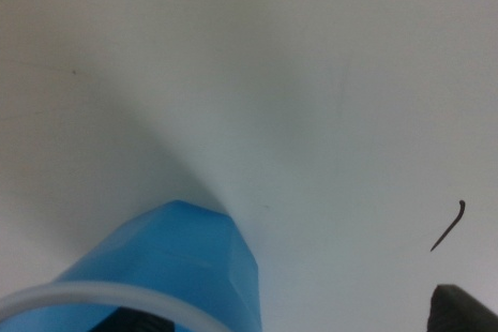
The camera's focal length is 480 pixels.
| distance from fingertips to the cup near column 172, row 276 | 42 mm. |
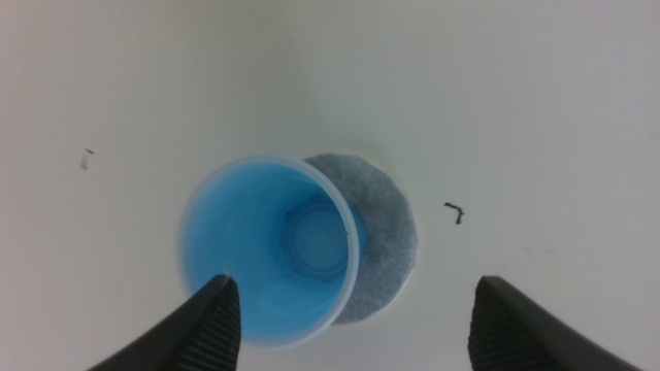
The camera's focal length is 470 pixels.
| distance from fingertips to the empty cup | 136 mm. |
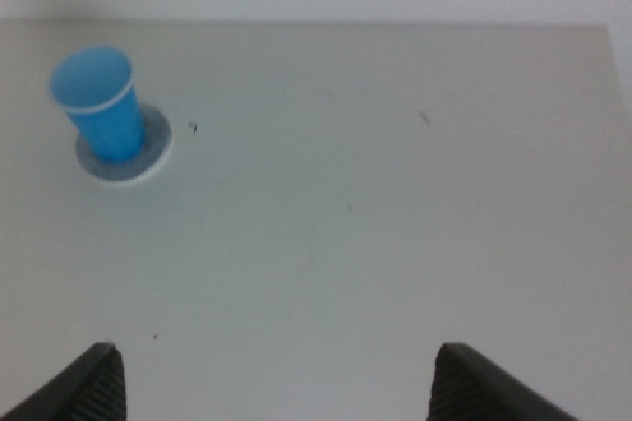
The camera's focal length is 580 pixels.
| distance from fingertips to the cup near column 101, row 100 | 377 mm. |
